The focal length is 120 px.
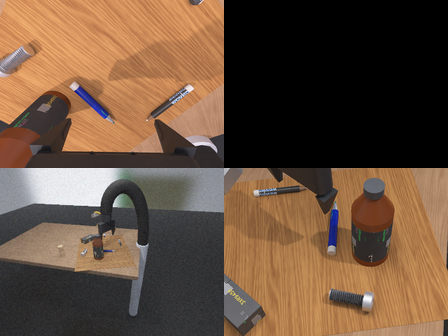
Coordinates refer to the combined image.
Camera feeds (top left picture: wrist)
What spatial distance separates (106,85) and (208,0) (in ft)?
0.652

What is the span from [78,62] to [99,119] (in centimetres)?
13.3

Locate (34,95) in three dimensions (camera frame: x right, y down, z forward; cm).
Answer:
(-15.8, 2.5, 24.2)

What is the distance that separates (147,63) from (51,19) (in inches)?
6.74

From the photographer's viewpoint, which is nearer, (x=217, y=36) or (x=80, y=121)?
(x=217, y=36)

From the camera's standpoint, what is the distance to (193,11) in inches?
6.88

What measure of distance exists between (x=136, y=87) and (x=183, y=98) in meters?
0.098

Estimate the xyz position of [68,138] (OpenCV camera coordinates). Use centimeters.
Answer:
(-10.7, 13.3, 29.3)

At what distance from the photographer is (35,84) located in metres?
0.231

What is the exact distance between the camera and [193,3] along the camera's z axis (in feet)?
0.534

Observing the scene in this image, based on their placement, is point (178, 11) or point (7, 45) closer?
point (178, 11)

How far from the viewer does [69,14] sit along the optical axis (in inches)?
7.07

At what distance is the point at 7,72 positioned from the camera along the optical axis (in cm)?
19.8

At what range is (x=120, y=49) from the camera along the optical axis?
0.655ft

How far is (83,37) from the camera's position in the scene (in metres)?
0.193

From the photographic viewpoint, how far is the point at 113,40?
0.194m

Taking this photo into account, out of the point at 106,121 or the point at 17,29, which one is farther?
the point at 106,121
